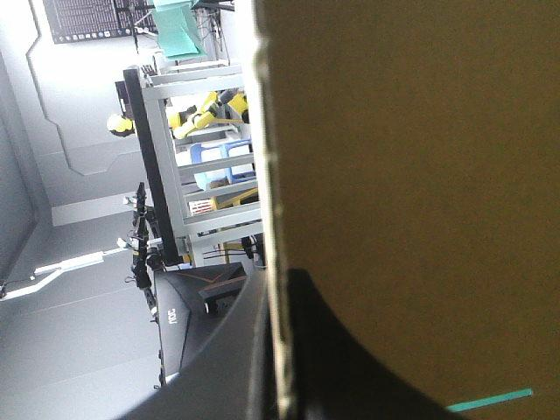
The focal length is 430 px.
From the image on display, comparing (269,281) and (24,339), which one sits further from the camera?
(24,339)

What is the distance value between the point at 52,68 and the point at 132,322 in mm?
3148

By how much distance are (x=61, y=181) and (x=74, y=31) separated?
1.78 meters

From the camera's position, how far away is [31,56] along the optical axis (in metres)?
4.85

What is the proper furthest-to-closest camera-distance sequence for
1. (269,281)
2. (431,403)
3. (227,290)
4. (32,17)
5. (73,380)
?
(32,17) → (73,380) → (227,290) → (269,281) → (431,403)

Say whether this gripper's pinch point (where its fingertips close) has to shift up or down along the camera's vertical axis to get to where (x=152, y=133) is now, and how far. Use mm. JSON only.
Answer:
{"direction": "up", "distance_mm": 244}

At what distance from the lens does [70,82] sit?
5.01 m

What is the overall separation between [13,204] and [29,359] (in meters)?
2.20

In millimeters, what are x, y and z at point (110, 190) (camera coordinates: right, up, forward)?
(-2091, -25, 5477)

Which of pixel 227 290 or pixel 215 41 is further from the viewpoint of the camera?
pixel 215 41

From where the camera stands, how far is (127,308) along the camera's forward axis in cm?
359.0

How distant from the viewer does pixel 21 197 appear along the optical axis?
4998 millimetres

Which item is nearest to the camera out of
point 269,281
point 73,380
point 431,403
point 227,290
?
point 431,403

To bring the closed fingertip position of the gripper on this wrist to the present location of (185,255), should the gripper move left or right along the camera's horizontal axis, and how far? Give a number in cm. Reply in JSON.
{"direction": "left", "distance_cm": 41.4}

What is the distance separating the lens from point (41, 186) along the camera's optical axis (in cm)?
529.2

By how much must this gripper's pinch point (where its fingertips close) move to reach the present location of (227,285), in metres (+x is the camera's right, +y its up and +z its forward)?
(-0.181, -0.326, 1.469)

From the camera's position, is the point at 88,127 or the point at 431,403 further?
the point at 88,127

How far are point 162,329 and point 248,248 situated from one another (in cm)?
97.1

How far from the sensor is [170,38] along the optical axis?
351.7cm

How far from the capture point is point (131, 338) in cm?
332.0

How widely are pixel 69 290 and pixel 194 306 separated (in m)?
2.73

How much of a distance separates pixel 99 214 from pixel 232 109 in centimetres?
263.4

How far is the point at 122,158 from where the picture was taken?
536.8cm

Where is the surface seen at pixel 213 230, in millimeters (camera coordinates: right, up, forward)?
(-302, -201, 2049)

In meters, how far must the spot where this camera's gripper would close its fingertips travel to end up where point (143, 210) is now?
2.34

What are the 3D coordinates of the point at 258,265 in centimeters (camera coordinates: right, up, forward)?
(-10.0, -42.4, 236.9)

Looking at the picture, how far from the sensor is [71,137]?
17.053 ft
